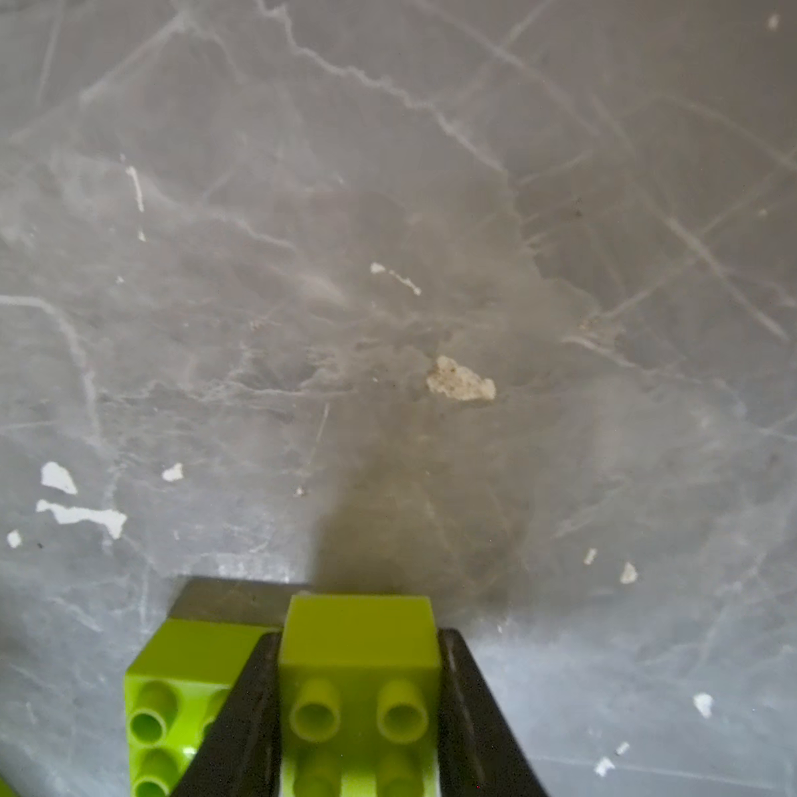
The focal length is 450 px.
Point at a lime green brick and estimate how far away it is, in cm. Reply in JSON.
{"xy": [357, 645], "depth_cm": 8.4}
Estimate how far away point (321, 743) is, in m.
0.08
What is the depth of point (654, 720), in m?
0.11
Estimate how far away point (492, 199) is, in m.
0.10
